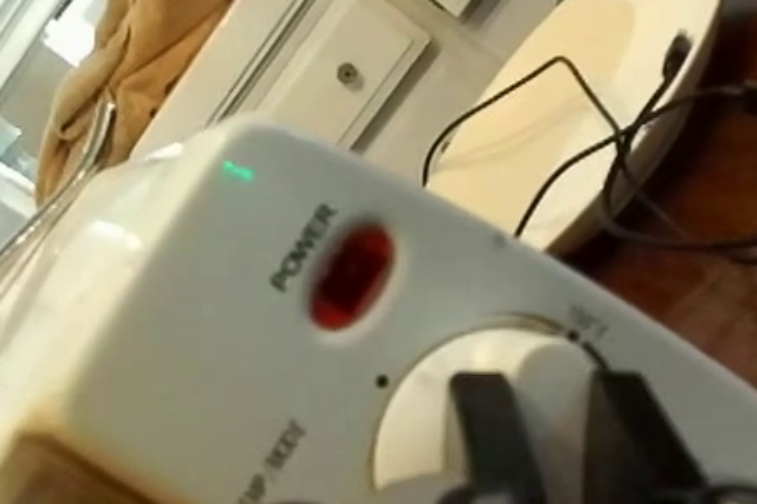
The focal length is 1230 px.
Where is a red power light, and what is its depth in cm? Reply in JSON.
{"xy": [353, 276], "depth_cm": 17.4}
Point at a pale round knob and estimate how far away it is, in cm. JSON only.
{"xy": [418, 425], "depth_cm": 17.0}
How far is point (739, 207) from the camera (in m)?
0.450
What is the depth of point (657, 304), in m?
0.463
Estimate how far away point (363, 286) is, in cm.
17.4
